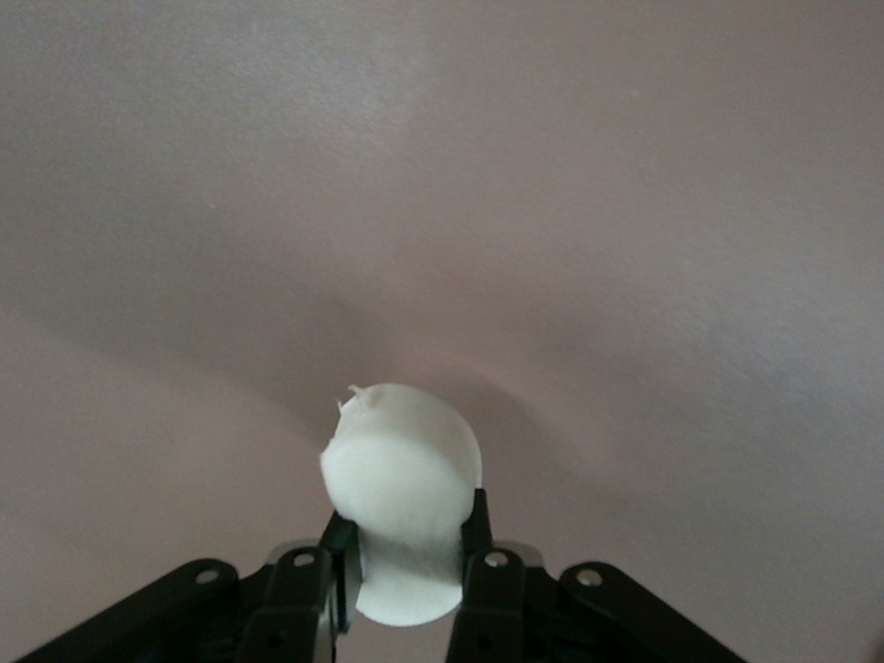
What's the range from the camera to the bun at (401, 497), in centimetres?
13.3 cm.

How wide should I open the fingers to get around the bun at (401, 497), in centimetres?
3.6 cm.

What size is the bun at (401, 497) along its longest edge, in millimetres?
64 mm.

